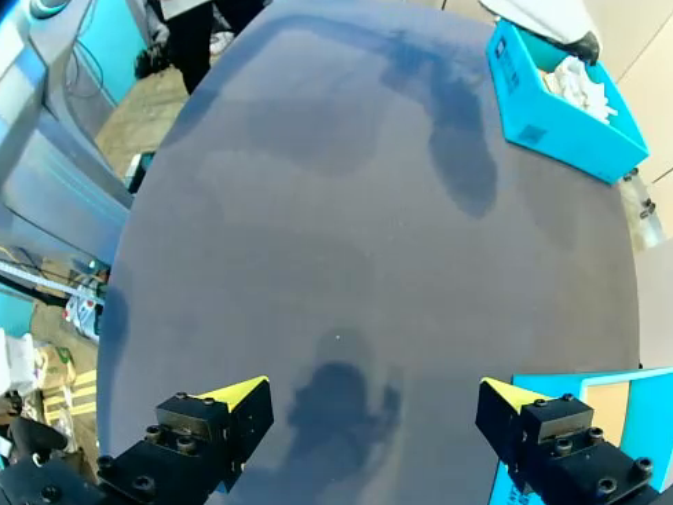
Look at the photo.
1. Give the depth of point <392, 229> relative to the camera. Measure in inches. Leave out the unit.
15.3
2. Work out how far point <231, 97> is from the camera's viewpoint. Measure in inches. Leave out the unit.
19.5
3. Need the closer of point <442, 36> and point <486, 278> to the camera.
point <486, 278>
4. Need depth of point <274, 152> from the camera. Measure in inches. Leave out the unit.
17.3
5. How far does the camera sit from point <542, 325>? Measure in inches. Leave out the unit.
13.1
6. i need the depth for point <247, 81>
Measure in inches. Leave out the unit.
20.1
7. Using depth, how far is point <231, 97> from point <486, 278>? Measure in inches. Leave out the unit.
22.2
